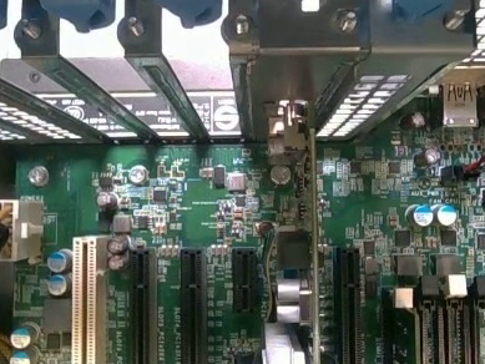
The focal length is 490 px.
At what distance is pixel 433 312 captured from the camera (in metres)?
0.193

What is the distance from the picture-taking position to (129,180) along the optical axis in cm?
20.5

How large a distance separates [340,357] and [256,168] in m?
0.083

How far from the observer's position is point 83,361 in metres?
0.189

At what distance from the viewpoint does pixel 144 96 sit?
20.3cm

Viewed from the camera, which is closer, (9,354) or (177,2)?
(177,2)

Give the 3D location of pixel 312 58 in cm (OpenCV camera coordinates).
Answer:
(1.4, -2.5, 9.8)

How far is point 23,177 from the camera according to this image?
0.206 m

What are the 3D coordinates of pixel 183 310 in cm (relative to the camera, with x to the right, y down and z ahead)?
(-2.4, 5.2, 19.8)

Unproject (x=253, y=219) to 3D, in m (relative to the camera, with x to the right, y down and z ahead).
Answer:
(0.005, 0.016, 0.203)

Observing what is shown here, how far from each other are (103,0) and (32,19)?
0.061 ft

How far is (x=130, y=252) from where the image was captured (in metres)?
0.198

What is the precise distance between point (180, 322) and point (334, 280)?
0.065 m

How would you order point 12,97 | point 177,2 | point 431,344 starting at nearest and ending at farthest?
point 177,2
point 12,97
point 431,344

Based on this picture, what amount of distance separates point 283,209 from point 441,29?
118mm

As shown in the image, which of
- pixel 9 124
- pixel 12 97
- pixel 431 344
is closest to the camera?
pixel 12 97

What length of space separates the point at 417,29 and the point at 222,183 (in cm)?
12.1

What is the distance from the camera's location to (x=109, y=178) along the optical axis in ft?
0.673

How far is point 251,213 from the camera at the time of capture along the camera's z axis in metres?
0.203

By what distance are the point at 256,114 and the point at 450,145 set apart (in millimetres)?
96

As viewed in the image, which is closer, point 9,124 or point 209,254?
point 9,124

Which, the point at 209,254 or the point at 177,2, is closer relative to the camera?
the point at 177,2

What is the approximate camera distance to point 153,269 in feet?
0.655
